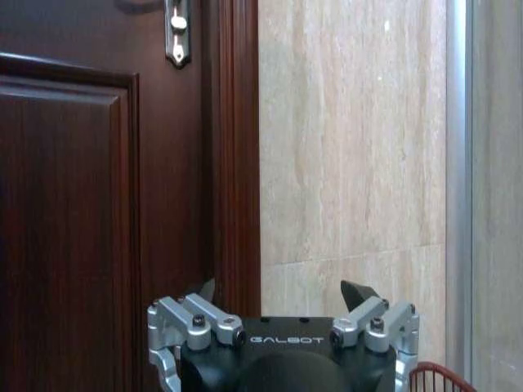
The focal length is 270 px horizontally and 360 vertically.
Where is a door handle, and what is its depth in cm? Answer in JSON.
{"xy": [176, 42], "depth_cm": 51.2}
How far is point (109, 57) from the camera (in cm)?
47.7
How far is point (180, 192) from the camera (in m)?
0.52
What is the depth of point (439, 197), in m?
0.64
